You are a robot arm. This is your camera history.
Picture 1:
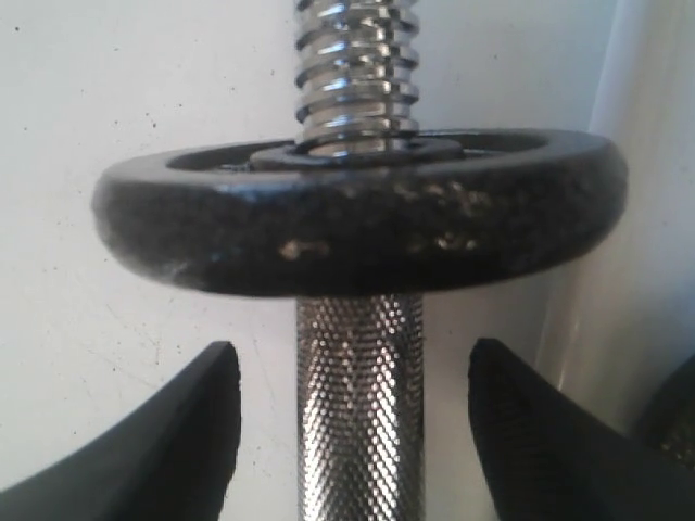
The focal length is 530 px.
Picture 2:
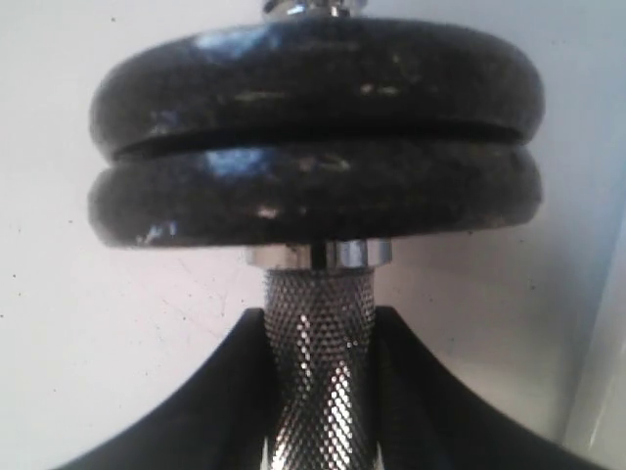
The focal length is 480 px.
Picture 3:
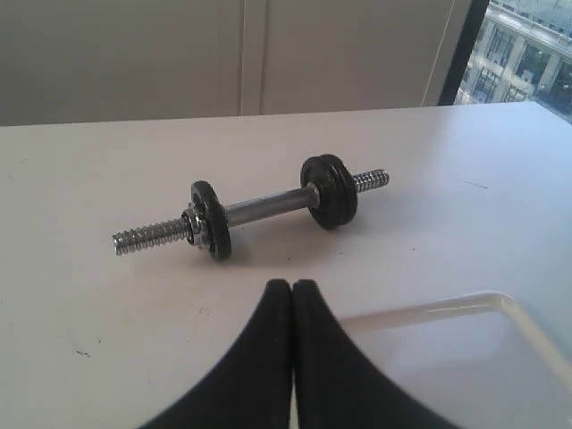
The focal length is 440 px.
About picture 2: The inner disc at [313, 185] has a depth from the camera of 6 centimeters.
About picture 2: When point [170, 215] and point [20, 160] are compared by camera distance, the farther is point [20, 160].
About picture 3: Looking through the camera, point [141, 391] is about 38 centimeters away.
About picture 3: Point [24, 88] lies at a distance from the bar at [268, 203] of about 80 centimeters.
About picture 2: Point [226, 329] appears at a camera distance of 17 centimeters.
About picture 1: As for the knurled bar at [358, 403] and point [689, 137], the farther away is point [689, 137].
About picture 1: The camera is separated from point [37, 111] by 18 centimeters.
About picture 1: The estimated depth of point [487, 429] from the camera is 10 centimeters.
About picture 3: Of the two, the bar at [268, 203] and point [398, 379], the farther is the bar at [268, 203].
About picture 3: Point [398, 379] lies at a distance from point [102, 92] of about 96 centimeters.
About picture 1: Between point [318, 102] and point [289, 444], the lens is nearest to point [318, 102].
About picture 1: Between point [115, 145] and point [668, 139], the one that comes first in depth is point [668, 139].
